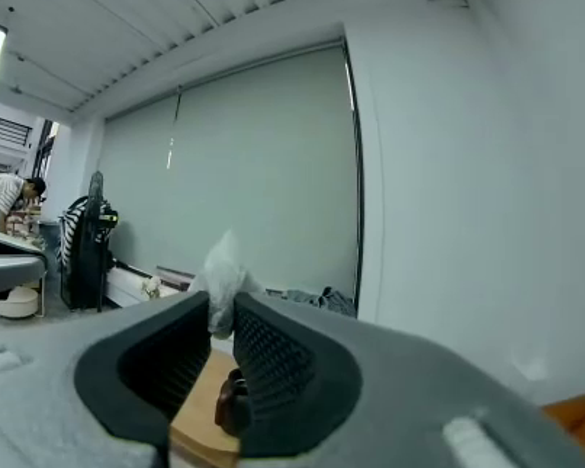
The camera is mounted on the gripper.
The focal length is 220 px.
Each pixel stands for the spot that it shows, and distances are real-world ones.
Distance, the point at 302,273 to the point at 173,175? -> approx. 1.44m
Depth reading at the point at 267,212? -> approx. 1.56m
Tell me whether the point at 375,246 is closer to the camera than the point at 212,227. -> yes
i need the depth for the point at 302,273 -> approx. 1.51m
